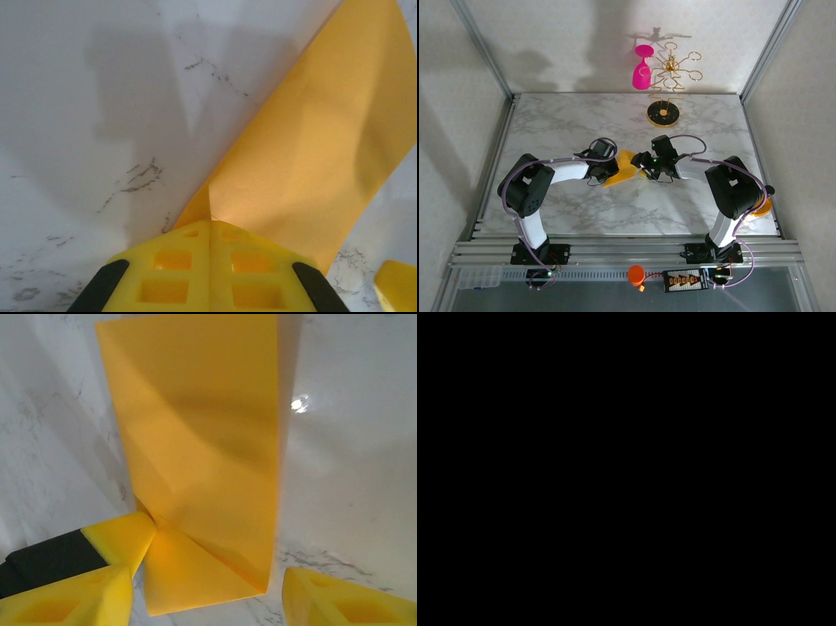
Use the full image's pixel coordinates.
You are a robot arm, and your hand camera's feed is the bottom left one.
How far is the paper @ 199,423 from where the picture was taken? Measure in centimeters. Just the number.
11.9
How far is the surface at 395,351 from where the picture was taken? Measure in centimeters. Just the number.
6.9
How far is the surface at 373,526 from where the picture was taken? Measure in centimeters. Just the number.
8.6
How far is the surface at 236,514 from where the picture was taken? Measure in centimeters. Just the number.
12.2
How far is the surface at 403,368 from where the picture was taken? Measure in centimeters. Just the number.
6.9
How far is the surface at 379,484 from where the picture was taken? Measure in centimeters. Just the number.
8.1
